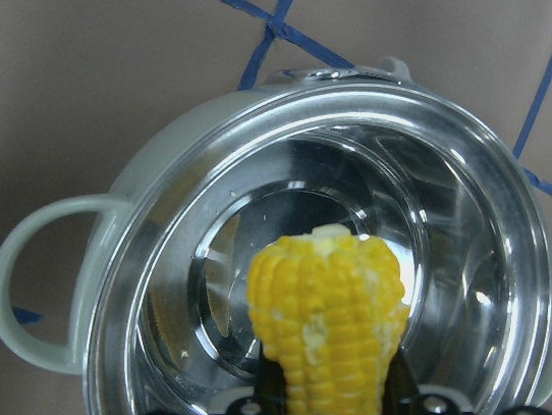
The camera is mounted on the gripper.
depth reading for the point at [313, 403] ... 13.1 centimeters
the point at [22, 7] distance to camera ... 26.7 centimeters
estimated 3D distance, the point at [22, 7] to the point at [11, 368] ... 21.5 centimeters
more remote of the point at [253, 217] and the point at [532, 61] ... the point at [532, 61]
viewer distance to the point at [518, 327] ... 26.2 centimeters
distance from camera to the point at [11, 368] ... 30.4 centimeters
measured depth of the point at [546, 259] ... 25.4 centimeters
